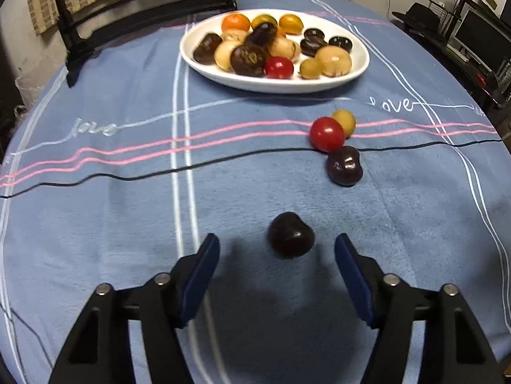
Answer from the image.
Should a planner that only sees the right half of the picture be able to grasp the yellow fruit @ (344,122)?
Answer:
Yes.
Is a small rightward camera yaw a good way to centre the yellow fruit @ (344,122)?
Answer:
Yes.
